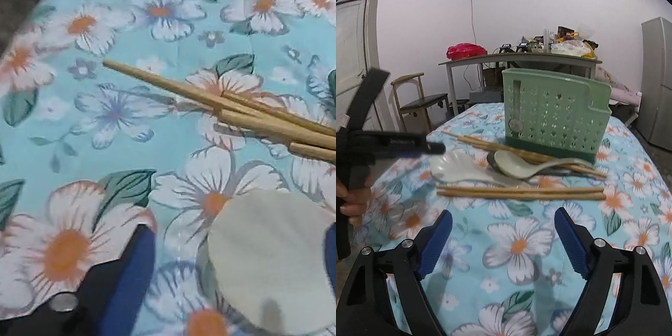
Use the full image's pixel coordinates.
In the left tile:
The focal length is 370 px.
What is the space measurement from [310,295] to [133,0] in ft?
0.781

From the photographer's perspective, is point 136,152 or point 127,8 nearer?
point 136,152

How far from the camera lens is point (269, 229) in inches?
6.29

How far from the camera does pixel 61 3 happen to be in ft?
0.860

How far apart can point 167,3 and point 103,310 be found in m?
0.245

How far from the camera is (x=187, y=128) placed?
0.188 meters

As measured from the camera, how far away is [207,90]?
0.698 ft

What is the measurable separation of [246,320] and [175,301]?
0.029 metres

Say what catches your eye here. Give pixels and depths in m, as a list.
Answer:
- turquoise floral cloth (95,118): 0.193 m
- white plastic rice paddle (270,270): 0.151 m

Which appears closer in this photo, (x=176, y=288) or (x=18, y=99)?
(x=176, y=288)

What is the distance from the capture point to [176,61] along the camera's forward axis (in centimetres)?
22.6

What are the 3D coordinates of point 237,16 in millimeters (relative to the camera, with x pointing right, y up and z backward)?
(50, 114, -258)

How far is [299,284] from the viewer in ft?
0.488

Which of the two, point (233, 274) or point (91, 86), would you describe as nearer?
point (233, 274)

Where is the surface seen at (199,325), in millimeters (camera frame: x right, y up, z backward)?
(10, -61, -134)

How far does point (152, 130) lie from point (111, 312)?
0.390 feet

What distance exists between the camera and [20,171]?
170 mm

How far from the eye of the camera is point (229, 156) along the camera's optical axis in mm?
178
